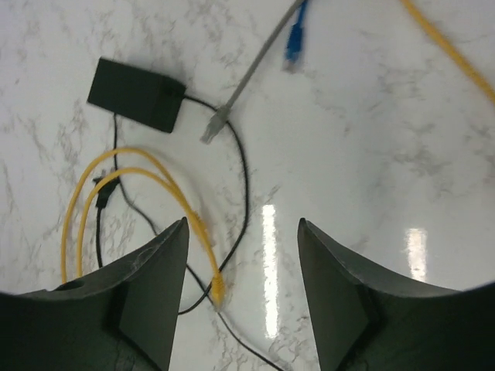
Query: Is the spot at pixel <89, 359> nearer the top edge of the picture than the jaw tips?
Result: no
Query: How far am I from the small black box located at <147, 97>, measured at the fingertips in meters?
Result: 0.227 m
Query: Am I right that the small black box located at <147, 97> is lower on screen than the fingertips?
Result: no
